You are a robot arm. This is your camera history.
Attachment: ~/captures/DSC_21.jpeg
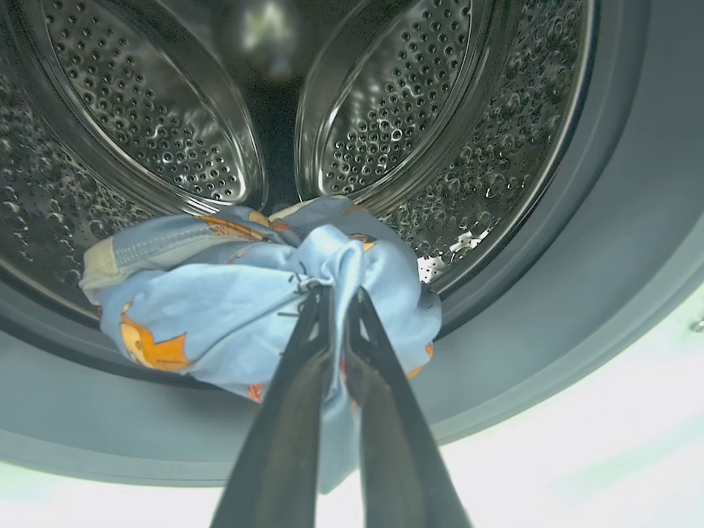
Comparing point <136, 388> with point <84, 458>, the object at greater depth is point <136, 388>.
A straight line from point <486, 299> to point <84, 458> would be 22.9 centimeters long.
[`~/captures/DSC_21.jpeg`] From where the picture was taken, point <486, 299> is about 18.8 centimeters away.
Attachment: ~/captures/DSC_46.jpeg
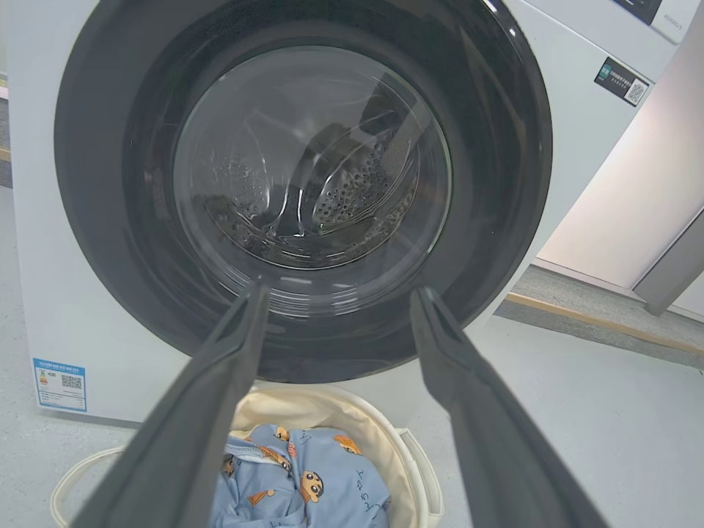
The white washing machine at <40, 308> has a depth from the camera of 42.7 centimeters.
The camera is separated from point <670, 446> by 105.7 centimeters.
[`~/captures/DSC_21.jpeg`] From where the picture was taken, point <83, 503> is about 22.4 centimeters away.
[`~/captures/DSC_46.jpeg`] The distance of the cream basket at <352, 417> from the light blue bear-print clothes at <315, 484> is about 16.7 centimeters.
